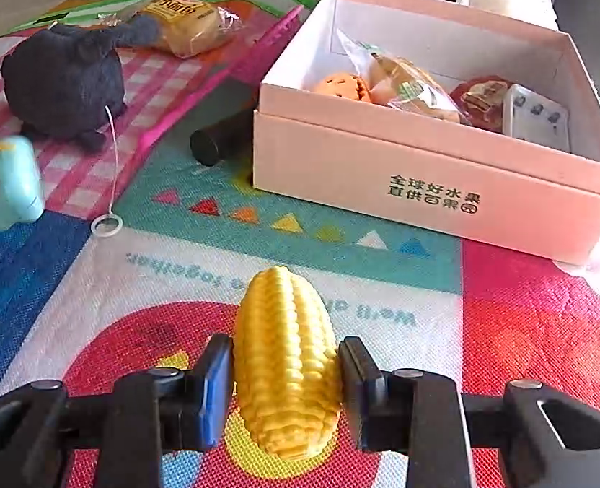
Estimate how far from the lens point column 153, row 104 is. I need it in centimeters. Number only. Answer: 36.5
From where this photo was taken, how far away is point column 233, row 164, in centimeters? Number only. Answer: 31.9
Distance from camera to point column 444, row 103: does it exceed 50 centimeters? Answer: No.
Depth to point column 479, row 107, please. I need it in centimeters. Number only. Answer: 36.4
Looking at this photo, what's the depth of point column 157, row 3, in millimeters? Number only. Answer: 405
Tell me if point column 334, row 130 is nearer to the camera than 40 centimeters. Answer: Yes.
